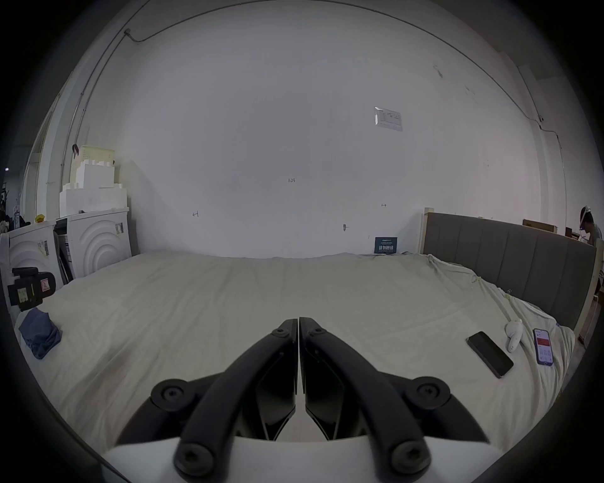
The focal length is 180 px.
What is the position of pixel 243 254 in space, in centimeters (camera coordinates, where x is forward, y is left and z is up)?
(112.2, 38.3, -8.2)

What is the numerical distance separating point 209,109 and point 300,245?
1.153 meters

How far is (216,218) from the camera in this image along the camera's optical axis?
1070 millimetres

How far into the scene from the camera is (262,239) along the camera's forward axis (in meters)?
1.111

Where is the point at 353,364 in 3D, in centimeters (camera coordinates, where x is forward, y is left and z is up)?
(5.4, -1.9, -4.5)

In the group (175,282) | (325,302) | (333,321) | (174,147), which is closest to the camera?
(333,321)

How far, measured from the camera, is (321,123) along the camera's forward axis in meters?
0.985

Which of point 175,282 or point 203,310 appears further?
point 175,282

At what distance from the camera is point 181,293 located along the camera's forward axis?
1.742 feet

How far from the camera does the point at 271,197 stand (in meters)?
1.066

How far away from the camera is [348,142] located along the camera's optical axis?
1.019m

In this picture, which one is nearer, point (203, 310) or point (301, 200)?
point (203, 310)

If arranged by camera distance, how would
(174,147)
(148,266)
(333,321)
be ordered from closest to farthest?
1. (333,321)
2. (148,266)
3. (174,147)

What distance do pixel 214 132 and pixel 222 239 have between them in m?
0.732

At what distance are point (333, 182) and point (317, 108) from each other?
20.75 inches

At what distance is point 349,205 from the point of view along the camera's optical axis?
110.2 centimetres

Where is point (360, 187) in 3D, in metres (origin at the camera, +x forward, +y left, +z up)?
(1.081, -0.371, 0.350)

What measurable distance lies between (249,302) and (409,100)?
5.629ft

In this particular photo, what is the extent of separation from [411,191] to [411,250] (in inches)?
17.04

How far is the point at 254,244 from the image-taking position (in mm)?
1114

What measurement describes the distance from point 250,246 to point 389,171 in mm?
1056

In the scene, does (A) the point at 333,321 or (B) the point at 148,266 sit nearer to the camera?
(A) the point at 333,321

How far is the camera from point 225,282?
0.663 meters
